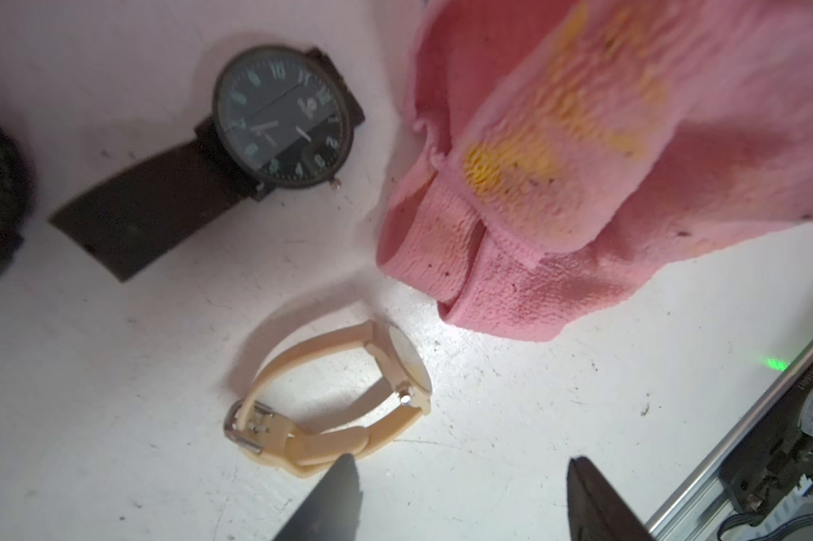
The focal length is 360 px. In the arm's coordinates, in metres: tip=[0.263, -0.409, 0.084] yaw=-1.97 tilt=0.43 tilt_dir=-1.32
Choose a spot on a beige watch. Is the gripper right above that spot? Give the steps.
Beige watch: at (271, 437)
Spot straight below the gripper: (422, 399)
Gap right in the picture ≈ -0.052 m
Gap up in the picture ≈ -0.013 m
Picture right, in the arm's axes = (cos(yaw), sin(yaw)) = (cos(-1.97), sin(-1.97)) = (-0.389, -0.921)
Picture up, in the arm's axes = (-sin(yaw), cos(yaw)) = (0.921, -0.389)
Move = gap right × picture right + gap up × picture up = -0.052 × (-0.389, -0.921) + (-0.013) × (0.921, -0.389) = (0.008, 0.053) m
Goal = tip + move = (0.263, -0.409) + (0.008, 0.053) = (0.271, -0.356) m
Length of the move = √(0.008² + 0.053²) = 0.054 m
Lined up (within 0.02 m)? 0.054 ≥ 0.02, so no
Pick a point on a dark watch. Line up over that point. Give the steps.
Dark watch: at (275, 137)
Spot straight below the gripper: (422, 399)
Gap right in the picture ≈ -0.041 m
Gap up in the picture ≈ 0.085 m
Picture right, in the arm's axes = (cos(yaw), sin(yaw)) = (cos(-1.97), sin(-1.97)) = (-0.389, -0.921)
Picture up, in the arm's axes = (-sin(yaw), cos(yaw)) = (0.921, -0.389)
Move = gap right × picture right + gap up × picture up = -0.041 × (-0.389, -0.921) + 0.085 × (0.921, -0.389) = (0.094, 0.005) m
Goal = tip + move = (0.263, -0.409) + (0.094, 0.005) = (0.357, -0.404) m
Length of the move = √(0.094² + 0.005²) = 0.094 m
Lined up to begin with (within 0.02 m)? 0.094 ≥ 0.02, so no
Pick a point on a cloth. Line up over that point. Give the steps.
Cloth: at (767, 106)
Spot straight below the gripper: (422, 399)
Gap right in the picture ≈ 0.055 m
Gap up in the picture ≈ 0.085 m
Picture right, in the arm's axes = (cos(yaw), sin(yaw)) = (cos(-1.97), sin(-1.97)) = (-0.389, -0.921)
Picture up, in the arm's axes = (-sin(yaw), cos(yaw)) = (0.921, -0.389)
Move = gap right × picture right + gap up × picture up = 0.055 × (-0.389, -0.921) + 0.085 × (0.921, -0.389) = (0.057, -0.084) m
Goal = tip + move = (0.263, -0.409) + (0.057, -0.084) = (0.320, -0.493) m
Length of the move = √(0.057² + (-0.084)²) = 0.102 m
Lined up to begin with (within 0.02 m)? 0.102 ≥ 0.02, so no
